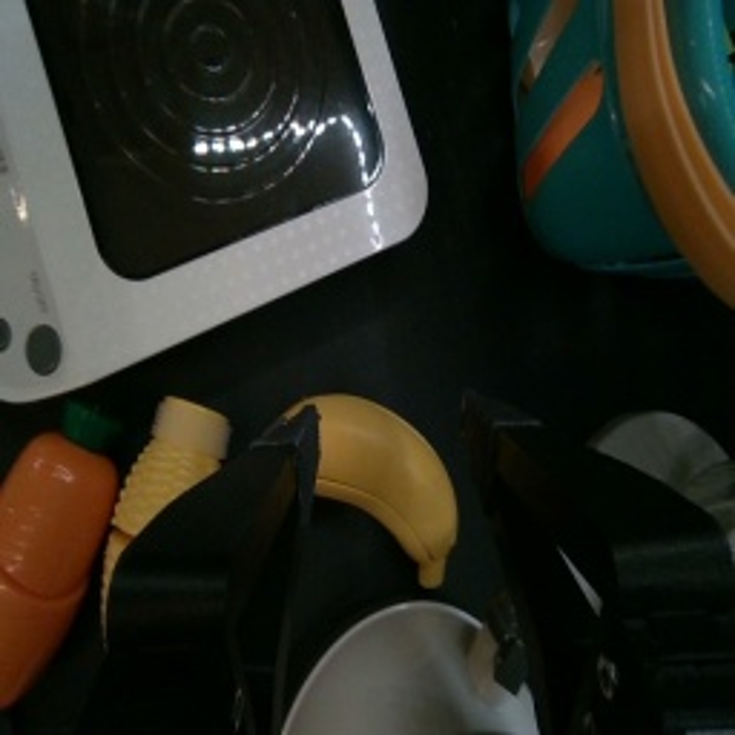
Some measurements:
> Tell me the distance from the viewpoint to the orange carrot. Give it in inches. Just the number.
5.7
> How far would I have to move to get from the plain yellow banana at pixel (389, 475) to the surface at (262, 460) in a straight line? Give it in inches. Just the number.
3.5
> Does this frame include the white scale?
Yes.
